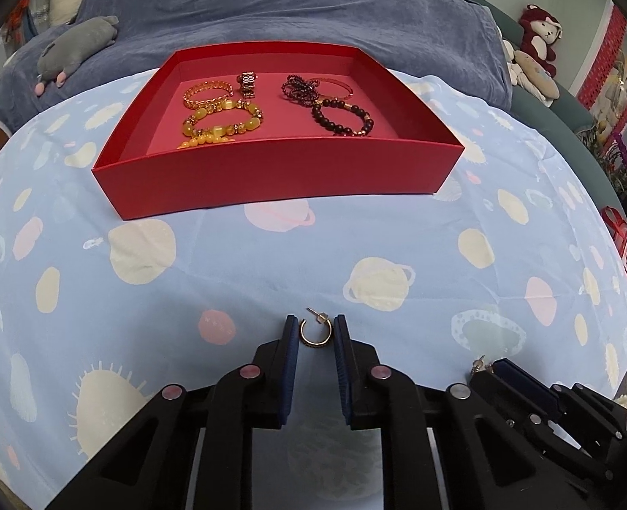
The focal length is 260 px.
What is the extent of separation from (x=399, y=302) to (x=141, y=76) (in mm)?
477

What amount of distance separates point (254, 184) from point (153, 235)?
0.071m

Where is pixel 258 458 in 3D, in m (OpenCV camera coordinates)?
(-0.025, 0.093, 0.090)

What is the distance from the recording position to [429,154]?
0.489 feet

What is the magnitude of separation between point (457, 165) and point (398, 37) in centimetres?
93.0

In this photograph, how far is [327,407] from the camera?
0.107 metres

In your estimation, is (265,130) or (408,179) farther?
(265,130)

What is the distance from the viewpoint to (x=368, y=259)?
0.495 feet

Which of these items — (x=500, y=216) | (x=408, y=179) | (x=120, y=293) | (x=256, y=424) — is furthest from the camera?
(x=500, y=216)

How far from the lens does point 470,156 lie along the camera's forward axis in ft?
0.779

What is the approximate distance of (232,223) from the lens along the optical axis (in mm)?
152

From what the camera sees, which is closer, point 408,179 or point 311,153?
point 311,153

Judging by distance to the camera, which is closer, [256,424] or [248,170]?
[256,424]

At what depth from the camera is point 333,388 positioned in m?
0.112

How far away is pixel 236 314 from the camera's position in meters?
0.125

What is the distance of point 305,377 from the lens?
0.374ft

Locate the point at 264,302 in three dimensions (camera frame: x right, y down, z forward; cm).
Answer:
(-2.5, 2.4, 13.1)

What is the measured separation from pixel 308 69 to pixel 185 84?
0.162 m

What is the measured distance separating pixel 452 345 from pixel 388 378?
0.080 meters

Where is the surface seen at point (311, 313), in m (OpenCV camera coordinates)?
(-0.001, 0.030, 0.130)

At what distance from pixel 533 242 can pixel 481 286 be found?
110mm

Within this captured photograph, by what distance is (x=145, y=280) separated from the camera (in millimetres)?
126

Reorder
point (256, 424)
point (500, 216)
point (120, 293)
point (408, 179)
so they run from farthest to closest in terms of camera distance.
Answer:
point (500, 216) → point (408, 179) → point (120, 293) → point (256, 424)
